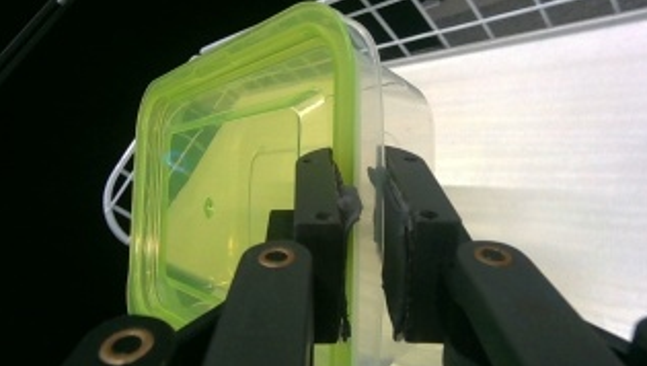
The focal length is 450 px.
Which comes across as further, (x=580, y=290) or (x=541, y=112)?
(x=541, y=112)

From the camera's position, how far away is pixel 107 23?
1.06 meters

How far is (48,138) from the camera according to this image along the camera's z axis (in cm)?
100.3

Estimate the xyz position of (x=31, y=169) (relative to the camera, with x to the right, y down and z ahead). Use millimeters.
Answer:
(-658, -30, 989)

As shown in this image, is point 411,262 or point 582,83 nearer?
point 411,262

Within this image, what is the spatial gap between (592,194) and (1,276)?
1164mm

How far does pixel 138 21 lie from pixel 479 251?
3.999ft

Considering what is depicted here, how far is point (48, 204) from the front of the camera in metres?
1.01

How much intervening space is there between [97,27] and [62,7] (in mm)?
82

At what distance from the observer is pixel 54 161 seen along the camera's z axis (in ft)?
3.33

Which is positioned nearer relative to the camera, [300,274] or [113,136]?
[300,274]

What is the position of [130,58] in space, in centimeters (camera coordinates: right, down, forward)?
(-48.7, -31.4, 110.0)

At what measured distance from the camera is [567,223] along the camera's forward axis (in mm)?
138

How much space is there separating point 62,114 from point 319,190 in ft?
3.67

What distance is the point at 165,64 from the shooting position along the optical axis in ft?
3.80

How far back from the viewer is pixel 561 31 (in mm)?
181

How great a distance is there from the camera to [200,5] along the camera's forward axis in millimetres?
1198

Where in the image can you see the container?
[235,192]
